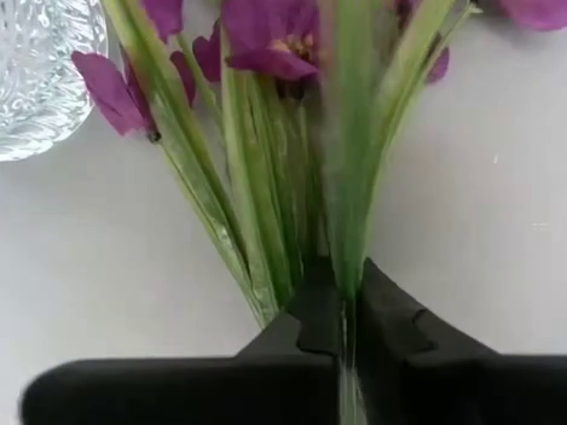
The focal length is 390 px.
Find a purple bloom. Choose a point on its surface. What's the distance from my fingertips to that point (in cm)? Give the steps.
Where the fingertips would meet: pixel (343, 277), depth ≈ 10.9 cm
Purple bloom: pixel (268, 16), depth ≈ 9.3 cm
Ahead = object depth - fingertip depth = 9.3 - 10.9 = -1.6 cm
Right of the fingertips ≈ -1.9 cm
Down from the fingertips ≈ -6.5 cm
Straight-line distance = √(ahead² + right² + down²) = √((-1.6)² + (-1.9)² + (-6.5)²) = 7.0 cm
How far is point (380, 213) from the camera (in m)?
0.11
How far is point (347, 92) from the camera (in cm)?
9.5
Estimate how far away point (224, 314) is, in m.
0.11
